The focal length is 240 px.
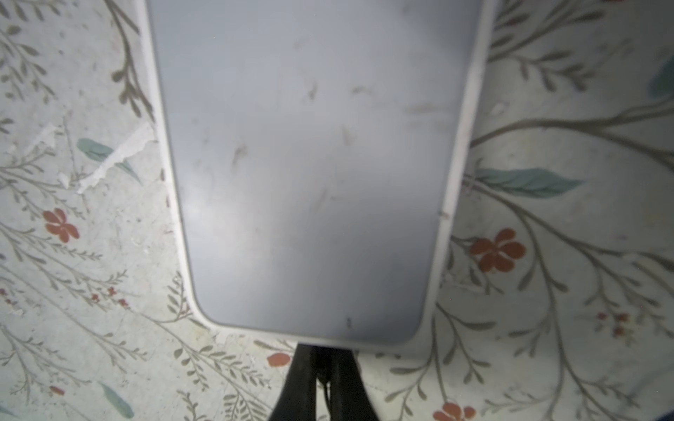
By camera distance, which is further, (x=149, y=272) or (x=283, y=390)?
(x=149, y=272)

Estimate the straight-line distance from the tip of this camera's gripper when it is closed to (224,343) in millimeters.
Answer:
45

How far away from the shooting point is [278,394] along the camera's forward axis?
0.358 feet

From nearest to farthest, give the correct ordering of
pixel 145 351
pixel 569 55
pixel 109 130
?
pixel 569 55 < pixel 109 130 < pixel 145 351

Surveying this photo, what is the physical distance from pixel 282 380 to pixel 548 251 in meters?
0.113

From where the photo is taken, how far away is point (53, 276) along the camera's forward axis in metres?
0.103

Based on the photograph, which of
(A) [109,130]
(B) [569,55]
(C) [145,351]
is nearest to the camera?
(B) [569,55]

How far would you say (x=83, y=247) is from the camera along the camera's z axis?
0.317 feet

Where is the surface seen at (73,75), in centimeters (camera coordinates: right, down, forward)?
(-8.1, -3.9, 7.6)

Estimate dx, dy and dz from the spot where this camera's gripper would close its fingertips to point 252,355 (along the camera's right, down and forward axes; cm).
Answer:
(-3.1, 1.2, 0.9)

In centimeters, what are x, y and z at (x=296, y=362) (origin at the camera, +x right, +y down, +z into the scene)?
(-0.9, 4.4, 7.1)

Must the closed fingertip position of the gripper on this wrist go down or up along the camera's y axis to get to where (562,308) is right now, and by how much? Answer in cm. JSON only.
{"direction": "up", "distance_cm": 1.7}

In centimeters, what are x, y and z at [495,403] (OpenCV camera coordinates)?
(7.0, 7.6, 9.7)

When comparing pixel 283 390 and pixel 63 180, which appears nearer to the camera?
pixel 283 390

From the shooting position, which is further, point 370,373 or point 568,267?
point 370,373

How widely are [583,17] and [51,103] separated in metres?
0.158

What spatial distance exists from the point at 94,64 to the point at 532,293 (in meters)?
0.160

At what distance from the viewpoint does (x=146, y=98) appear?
75mm

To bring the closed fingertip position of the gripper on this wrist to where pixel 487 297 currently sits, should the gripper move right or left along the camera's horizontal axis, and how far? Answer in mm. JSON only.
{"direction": "right", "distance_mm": 58}

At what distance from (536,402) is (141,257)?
16.7 centimetres

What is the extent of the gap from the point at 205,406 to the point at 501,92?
172 millimetres

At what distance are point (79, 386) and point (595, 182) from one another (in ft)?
0.777

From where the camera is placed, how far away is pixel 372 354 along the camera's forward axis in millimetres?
96

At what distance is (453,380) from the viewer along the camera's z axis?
0.313 feet

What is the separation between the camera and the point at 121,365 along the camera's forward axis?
0.380 ft

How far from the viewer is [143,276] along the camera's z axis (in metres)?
0.098

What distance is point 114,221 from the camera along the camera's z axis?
0.299 feet
